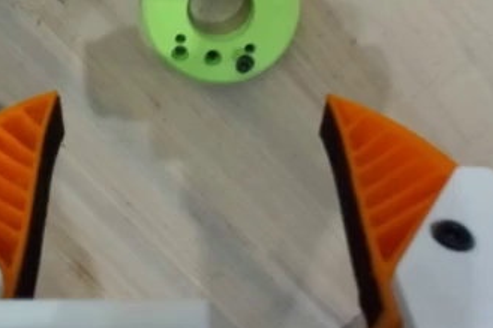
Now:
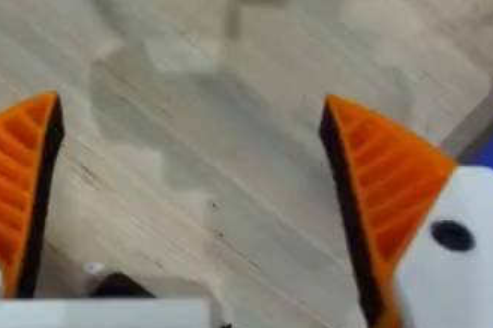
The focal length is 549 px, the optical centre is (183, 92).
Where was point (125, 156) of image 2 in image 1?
[117, 264]
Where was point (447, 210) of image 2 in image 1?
on the gripper
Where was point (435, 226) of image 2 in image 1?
on the gripper
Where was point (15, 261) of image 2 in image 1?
on the gripper
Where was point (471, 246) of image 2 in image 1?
on the gripper
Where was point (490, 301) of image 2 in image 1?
on the gripper
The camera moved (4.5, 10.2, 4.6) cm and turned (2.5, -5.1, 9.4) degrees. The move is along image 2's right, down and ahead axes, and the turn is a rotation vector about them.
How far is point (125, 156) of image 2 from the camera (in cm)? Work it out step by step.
Same point in image 1: (117, 264)
Lens distortion: small
Corrected for the turn = (117, 264) rotated by (-2.5, 5.1, -9.4) degrees = (197, 294)
Shift in y = 294 − 156 = 138 px
Pixels from centre = 294 − 92 = 202 px
Depth = (focal length × move down − pixels from centre × move ahead) / shift = (549 × 10.2 − 202 × 4.6) / 138 = (5599.8 − 929.2) / 138 = 4670.6 / 138 = 33.8 cm
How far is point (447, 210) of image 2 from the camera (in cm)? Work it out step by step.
Same point in image 1: it moves with the camera, so can't triangulate
Estimated depth ≈ 12.0 cm
